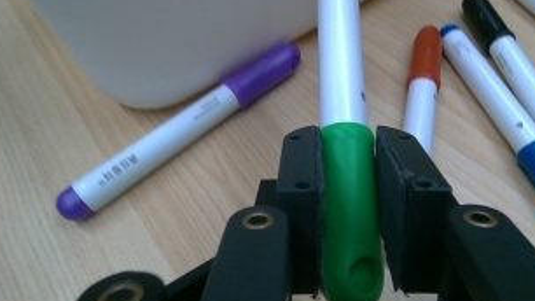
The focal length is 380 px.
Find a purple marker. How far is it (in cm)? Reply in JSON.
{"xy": [125, 170], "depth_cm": 16.4}
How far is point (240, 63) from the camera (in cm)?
20.0
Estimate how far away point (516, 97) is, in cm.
20.3
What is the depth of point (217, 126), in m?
0.195
